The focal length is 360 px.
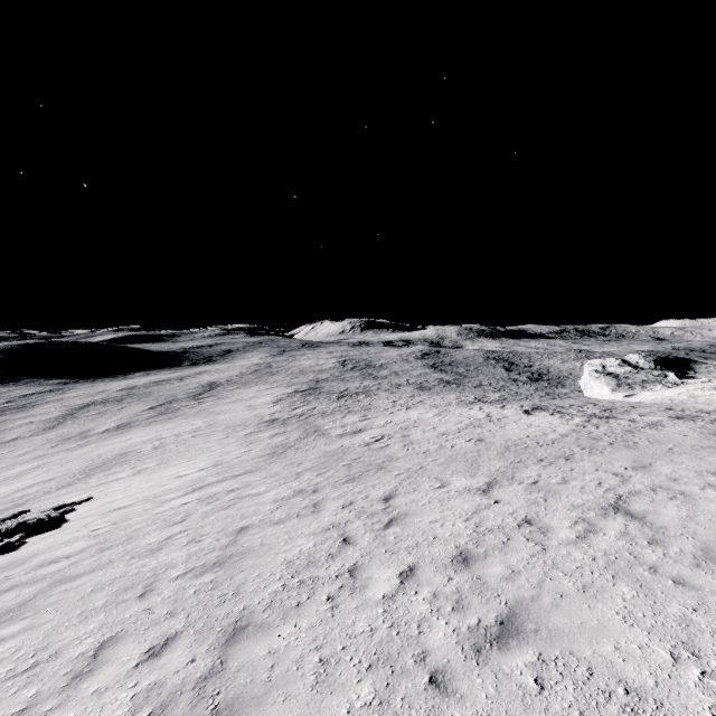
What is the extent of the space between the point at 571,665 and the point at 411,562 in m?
3.11

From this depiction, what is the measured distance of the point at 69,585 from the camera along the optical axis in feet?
26.1

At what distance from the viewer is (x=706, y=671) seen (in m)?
3.89

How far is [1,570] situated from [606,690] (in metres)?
14.0

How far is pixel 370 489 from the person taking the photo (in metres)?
11.6

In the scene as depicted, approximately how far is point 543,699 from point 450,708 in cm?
99

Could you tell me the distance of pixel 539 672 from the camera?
13.6 feet

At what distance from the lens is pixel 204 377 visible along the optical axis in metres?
75.4

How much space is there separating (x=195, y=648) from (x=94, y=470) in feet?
89.3

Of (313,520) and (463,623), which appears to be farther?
(313,520)

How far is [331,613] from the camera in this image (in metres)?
5.69

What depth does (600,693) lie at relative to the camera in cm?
382

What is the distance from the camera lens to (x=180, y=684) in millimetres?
4656

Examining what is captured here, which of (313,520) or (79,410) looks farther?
(79,410)

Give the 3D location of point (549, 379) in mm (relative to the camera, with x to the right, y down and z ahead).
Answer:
(32257, 3668, 60188)

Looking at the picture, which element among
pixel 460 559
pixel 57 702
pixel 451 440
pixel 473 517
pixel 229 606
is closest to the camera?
pixel 57 702

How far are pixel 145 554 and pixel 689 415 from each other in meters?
26.0

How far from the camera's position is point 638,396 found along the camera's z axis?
34656 millimetres

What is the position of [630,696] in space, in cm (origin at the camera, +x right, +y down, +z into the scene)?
(284, 353, 373)

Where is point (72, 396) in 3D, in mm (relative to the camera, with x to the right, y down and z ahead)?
(-51599, 6967, 64625)

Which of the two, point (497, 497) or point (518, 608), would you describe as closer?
point (518, 608)

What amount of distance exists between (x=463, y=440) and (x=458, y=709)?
586 inches

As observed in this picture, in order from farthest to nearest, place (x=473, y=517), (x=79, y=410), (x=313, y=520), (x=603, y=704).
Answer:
(x=79, y=410) → (x=313, y=520) → (x=473, y=517) → (x=603, y=704)
